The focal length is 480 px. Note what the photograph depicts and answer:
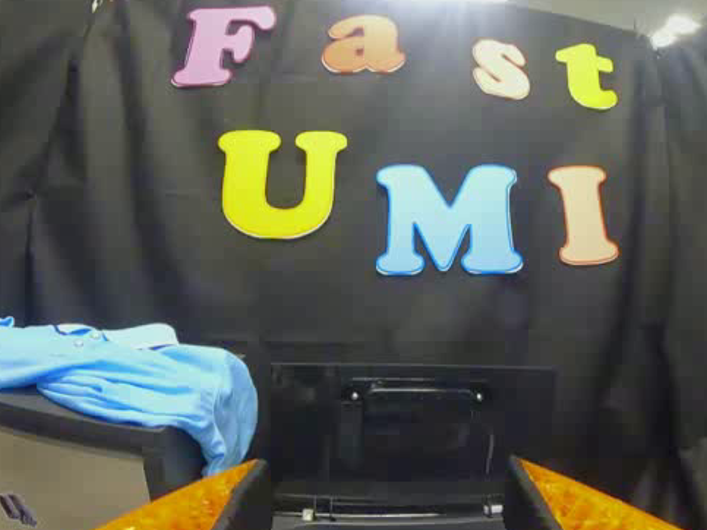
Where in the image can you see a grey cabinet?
(0,464)

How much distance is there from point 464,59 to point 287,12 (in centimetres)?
53.7

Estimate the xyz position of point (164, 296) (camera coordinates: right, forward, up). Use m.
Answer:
(-0.456, 1.090, -0.083)

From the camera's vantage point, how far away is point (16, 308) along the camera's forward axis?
926mm

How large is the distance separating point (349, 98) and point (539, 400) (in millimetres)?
979

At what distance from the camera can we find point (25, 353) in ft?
1.163

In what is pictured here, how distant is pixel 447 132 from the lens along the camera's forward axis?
3.801 feet

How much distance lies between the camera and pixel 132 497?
29.8 centimetres

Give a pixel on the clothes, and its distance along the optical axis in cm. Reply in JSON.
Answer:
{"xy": [82, 374], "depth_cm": 32.8}

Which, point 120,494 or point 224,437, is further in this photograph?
point 224,437

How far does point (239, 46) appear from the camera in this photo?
117.9 centimetres

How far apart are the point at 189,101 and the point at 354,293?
28.50 inches

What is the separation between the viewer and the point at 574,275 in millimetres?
1097

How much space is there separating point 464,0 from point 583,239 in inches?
36.29

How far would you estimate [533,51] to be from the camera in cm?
122.9

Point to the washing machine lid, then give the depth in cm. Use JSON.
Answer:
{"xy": [410, 428], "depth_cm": 53.7}

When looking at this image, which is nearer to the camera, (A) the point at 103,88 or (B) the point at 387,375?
(B) the point at 387,375

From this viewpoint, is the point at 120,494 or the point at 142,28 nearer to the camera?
the point at 120,494

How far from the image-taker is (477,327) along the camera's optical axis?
1.080 meters

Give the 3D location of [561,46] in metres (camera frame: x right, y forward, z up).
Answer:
(0.622, 1.240, 0.789)
